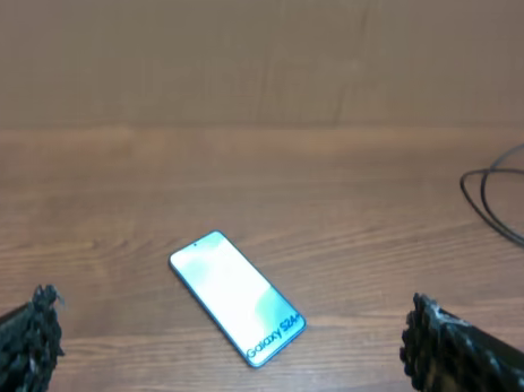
What three-part shift, in the hand's frame, reaches the phone @ (257, 319)?
Right by 0.8 inches; down by 8.4 inches; forward by 8.2 inches.
